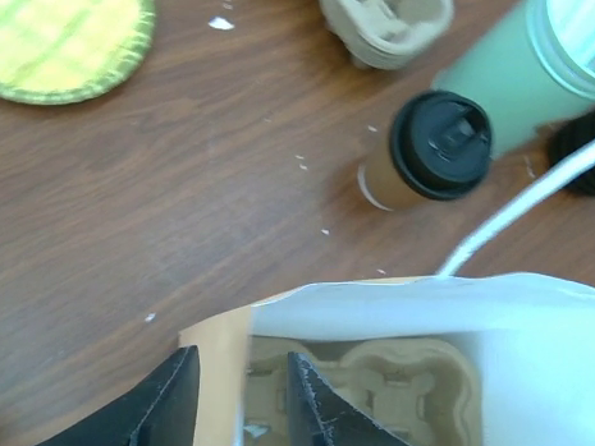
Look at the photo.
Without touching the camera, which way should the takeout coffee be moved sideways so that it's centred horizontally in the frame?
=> left
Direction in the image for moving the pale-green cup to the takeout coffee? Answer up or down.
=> down
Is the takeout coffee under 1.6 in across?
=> Nope
